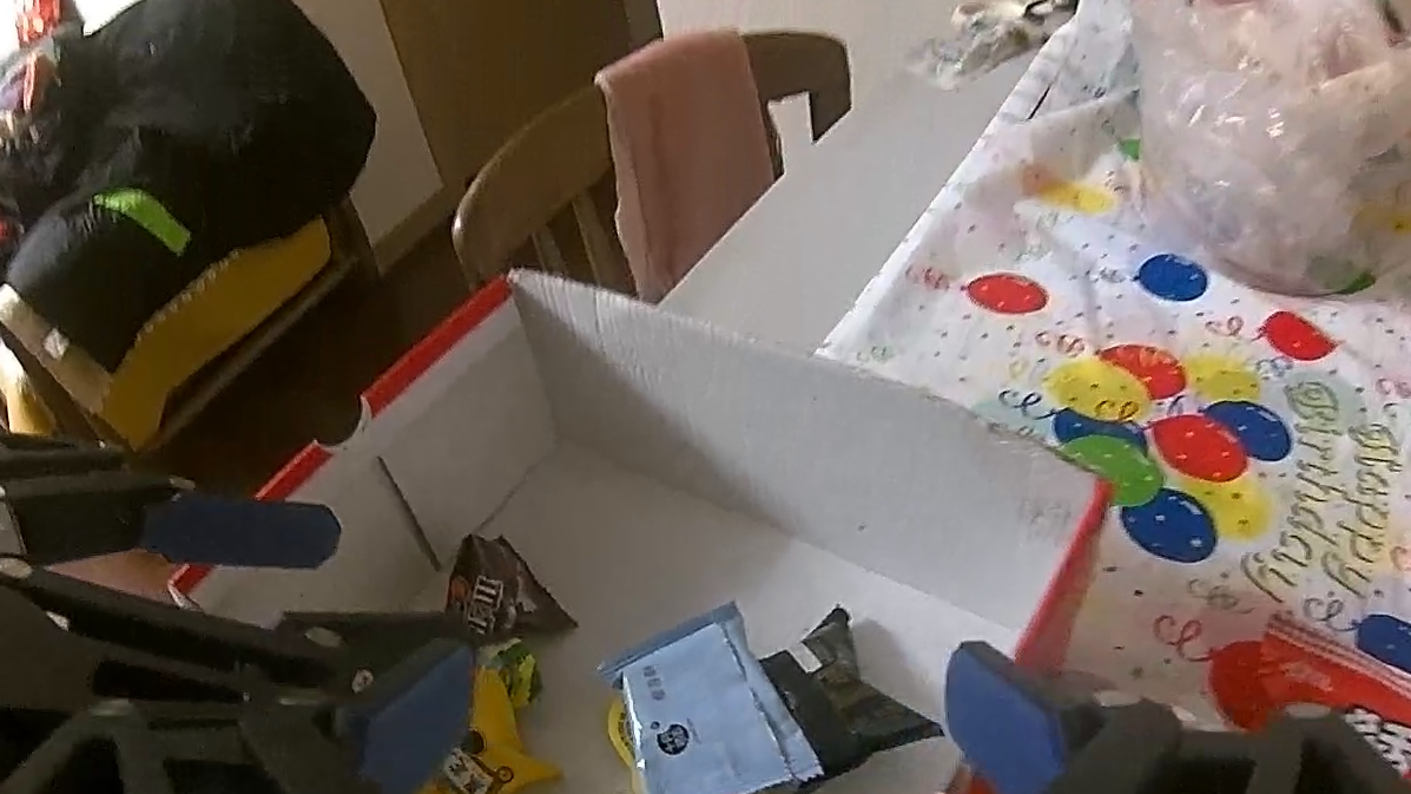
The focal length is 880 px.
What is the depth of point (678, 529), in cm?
39.7
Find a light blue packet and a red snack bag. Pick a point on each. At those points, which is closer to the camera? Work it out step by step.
Light blue packet: at (709, 724), depth ≈ 29.0 cm
Red snack bag: at (1410, 724), depth ≈ 22.6 cm
Depths: 22.6 < 29.0
Closer: red snack bag
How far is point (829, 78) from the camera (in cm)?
79.1
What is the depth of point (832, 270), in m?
0.522
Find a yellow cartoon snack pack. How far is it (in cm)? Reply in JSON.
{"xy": [486, 767], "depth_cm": 30.5}
